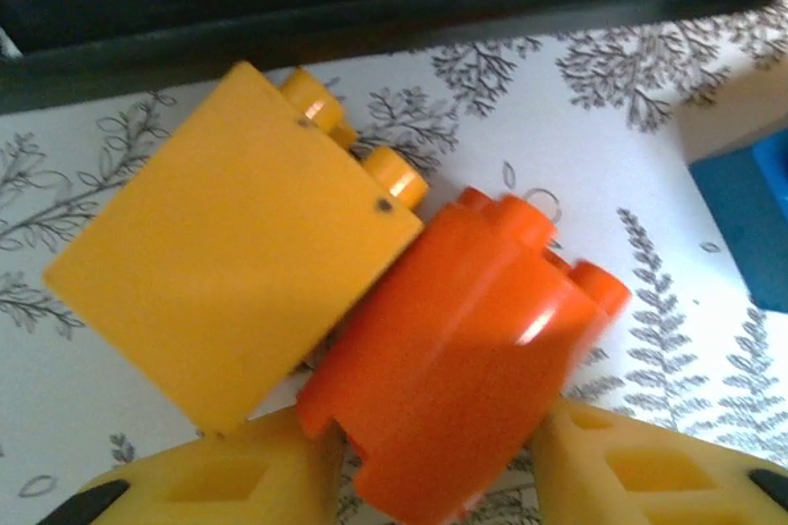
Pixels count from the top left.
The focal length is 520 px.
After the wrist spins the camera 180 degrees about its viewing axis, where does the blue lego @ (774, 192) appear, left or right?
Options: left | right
left
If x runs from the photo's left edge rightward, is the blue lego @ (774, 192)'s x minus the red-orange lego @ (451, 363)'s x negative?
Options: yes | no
no
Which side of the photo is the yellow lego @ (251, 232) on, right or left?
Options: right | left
left
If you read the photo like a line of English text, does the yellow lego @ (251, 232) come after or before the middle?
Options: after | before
before
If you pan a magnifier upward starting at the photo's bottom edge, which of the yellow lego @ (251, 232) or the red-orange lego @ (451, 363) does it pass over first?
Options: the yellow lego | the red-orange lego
the red-orange lego
